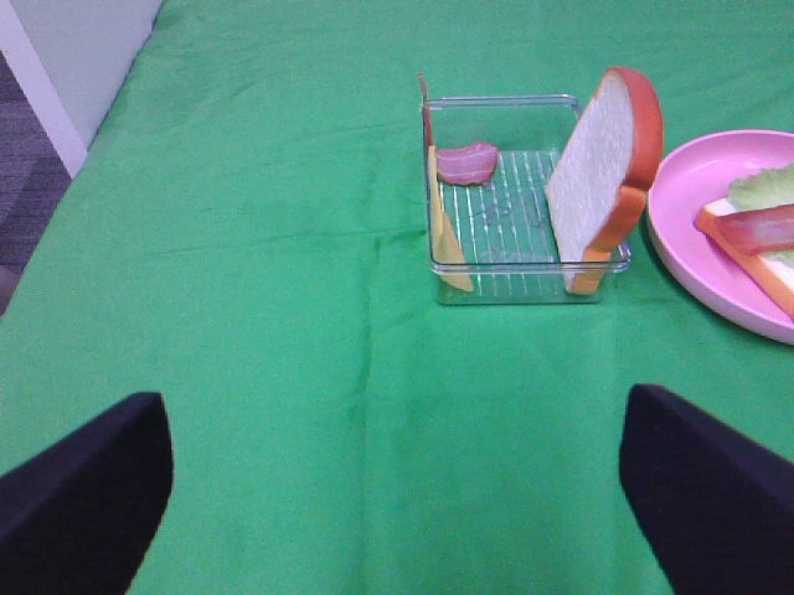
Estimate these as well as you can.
### How far away is the bacon strip at column 764, row 229 from the hand's fingertips?
0.42 metres

### fingers to the bread slice at column 604, row 172 how far
0.32 metres

